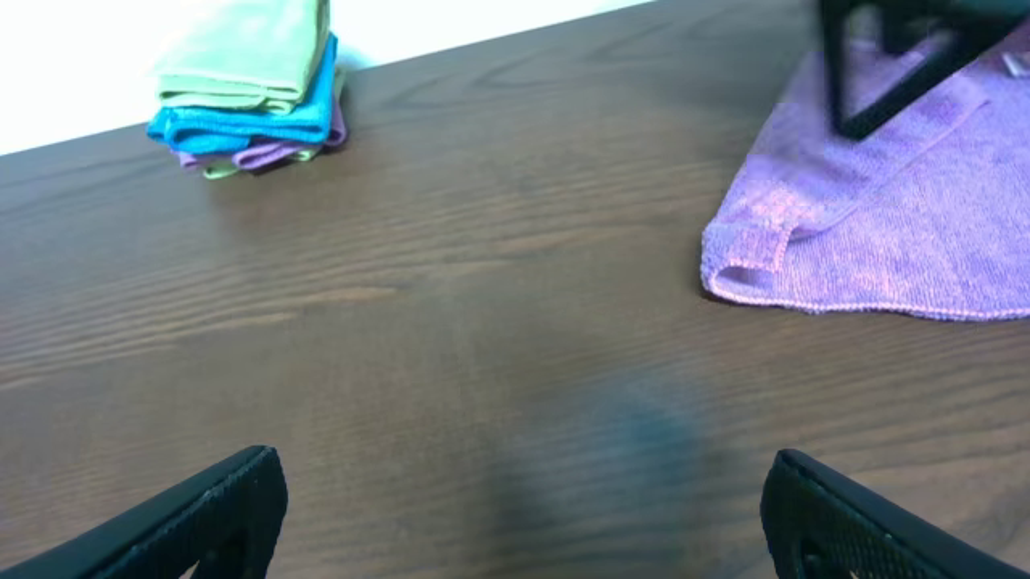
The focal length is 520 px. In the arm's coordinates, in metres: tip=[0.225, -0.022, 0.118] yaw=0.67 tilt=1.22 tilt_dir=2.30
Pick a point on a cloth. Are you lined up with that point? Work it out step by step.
Cloth: at (885, 242)
Where the gripper would land if lowered vertically: below the picture
Error right in the picture: about 0.187 m
Error up in the picture: about 0.180 m
Picture right, in the arm's axes = (cos(yaw), sin(yaw)) = (cos(0.67), sin(0.67)) = (0.784, 0.621)
Picture up, in the arm's axes = (-sin(yaw), cos(yaw)) = (-0.621, 0.784)
Move = error right * picture right + error up * picture up = 0.187 * (0.784, 0.621) + 0.180 * (-0.621, 0.784) = (0.035, 0.257) m
New position = tip + move = (0.225, -0.022) + (0.035, 0.257) = (0.260, 0.235) m
Distance to move = sqrt(0.035^2 + 0.257^2) = 0.259 m
Lined up (within 0.02 m)? 0.259 >= 0.02, so no
